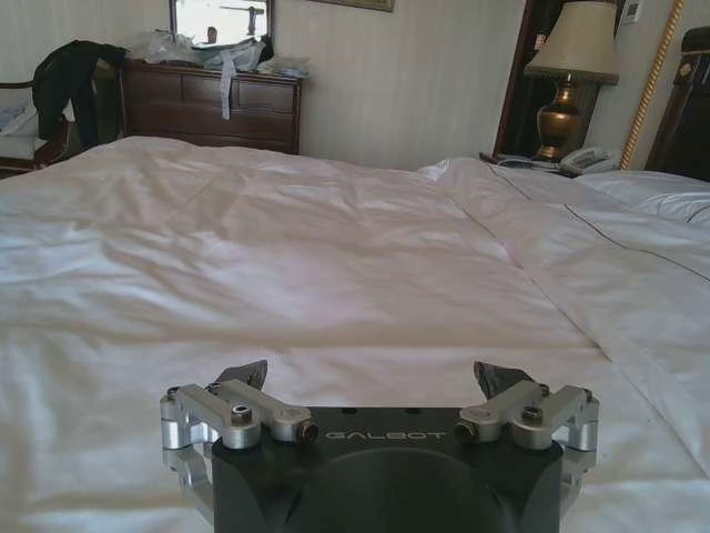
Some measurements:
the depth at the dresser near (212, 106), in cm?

It's roughly 284.9 cm from the lens.

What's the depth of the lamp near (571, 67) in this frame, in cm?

It's 201.1 cm away.

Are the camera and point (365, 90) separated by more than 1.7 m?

Yes

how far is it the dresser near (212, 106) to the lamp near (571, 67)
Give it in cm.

My estimate is 211.8 cm.

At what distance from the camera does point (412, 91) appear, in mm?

Estimated at 3367 mm.

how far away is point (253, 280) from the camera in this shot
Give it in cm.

About 60.5 cm from the camera.

